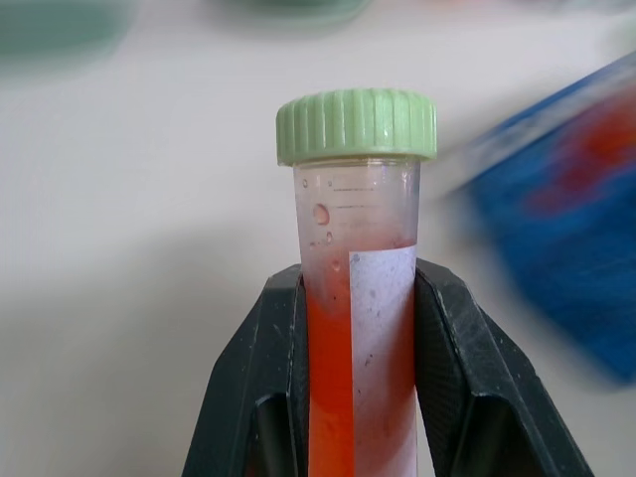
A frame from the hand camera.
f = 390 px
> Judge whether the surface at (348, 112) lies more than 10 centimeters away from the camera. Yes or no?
No.
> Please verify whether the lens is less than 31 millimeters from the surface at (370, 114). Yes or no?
No.
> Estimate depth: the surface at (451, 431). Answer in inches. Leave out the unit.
2.4
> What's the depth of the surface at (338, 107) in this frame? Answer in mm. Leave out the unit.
71
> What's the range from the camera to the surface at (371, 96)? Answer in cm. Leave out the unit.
7.1
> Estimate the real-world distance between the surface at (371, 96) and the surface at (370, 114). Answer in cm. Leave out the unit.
0.3
